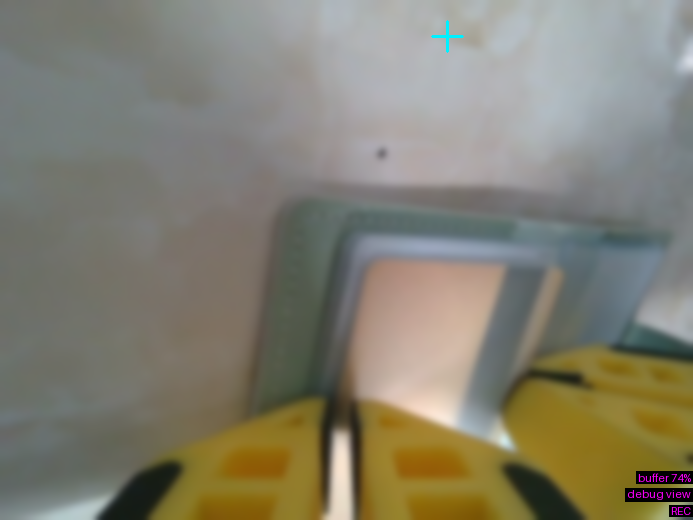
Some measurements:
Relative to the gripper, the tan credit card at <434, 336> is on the right.
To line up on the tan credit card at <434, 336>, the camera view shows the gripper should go up.
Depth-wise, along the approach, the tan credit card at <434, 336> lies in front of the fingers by 0.5 inches.
